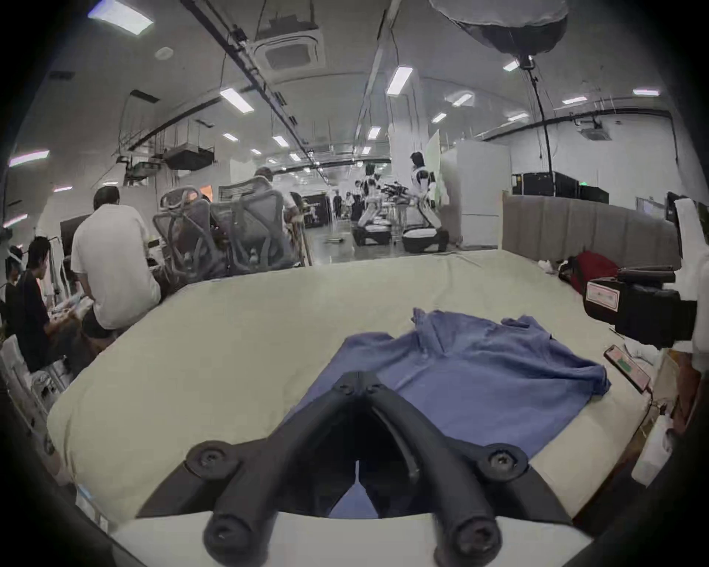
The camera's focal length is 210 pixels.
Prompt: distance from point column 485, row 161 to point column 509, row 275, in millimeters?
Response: 2877

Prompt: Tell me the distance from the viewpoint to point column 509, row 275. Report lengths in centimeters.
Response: 72.7

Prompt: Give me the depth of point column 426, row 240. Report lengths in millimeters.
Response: 2886

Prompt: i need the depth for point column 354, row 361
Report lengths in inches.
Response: 15.1

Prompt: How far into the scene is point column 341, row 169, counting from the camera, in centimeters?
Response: 692.6

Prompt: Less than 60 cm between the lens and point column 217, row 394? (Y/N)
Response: Y

